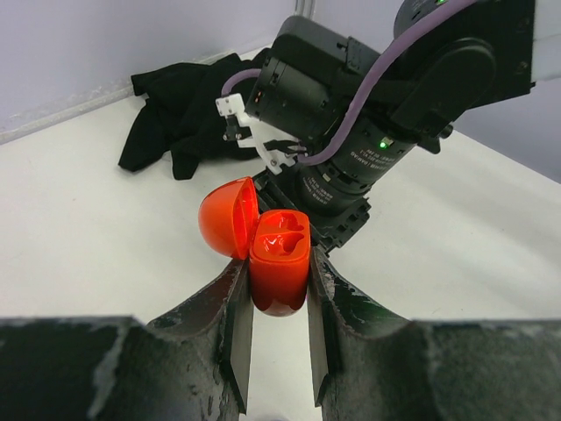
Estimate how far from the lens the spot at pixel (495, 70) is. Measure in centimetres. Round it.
17 cm
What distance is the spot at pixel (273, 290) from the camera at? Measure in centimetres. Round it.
11 cm
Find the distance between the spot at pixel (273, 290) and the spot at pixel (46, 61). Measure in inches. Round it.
21 in
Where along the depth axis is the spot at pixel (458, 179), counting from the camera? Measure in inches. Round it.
22 in
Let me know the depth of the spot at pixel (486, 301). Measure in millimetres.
405 mm
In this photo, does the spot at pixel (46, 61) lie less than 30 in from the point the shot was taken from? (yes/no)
yes
